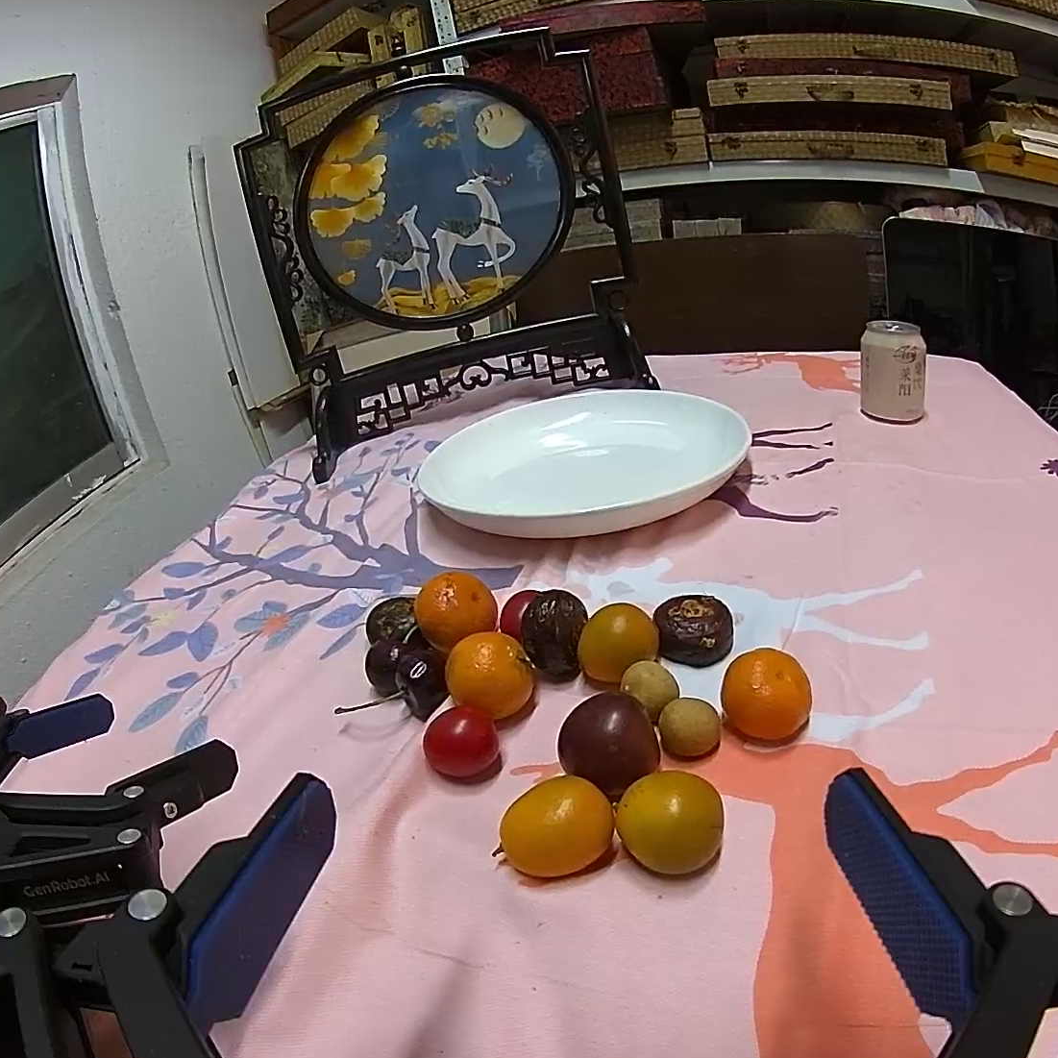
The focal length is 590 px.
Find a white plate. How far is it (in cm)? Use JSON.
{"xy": [593, 459], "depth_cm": 48.1}
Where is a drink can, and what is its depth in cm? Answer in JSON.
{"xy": [892, 347], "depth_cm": 43.9}
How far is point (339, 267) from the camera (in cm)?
52.9
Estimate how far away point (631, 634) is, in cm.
26.3
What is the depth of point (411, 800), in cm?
23.6
